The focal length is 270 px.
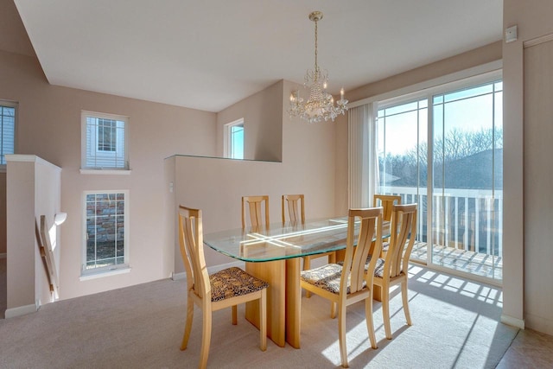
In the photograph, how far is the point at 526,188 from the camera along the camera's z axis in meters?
2.15

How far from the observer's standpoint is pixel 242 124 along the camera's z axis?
17.9 ft

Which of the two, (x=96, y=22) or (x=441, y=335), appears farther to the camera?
(x=96, y=22)

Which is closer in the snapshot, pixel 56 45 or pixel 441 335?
pixel 441 335

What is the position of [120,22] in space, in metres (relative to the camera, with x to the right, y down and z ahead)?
(-1.53, -1.59, 2.62)

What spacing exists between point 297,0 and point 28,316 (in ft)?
11.8

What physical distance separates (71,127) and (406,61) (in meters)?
5.18

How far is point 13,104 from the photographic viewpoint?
405cm

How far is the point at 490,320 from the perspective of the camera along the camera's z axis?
229 cm

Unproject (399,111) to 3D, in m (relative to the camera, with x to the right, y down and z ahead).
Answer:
(1.84, -1.08, 3.98)

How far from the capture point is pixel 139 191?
4.95 m

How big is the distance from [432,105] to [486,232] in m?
1.73

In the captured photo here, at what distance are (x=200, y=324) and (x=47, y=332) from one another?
3.84 ft

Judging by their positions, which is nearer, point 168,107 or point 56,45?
point 56,45

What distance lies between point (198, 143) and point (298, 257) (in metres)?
4.51

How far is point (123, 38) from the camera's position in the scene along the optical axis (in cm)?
290

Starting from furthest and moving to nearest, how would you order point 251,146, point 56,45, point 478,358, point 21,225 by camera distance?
point 251,146
point 56,45
point 21,225
point 478,358

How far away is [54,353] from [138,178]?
3.51 meters

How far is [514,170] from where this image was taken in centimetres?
218

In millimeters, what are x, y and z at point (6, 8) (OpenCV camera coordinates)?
(-2989, -1951, 2951)

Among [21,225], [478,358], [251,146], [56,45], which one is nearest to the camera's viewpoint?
[478,358]

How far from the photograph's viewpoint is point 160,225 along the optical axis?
511 cm

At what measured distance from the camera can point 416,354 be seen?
6.07 ft
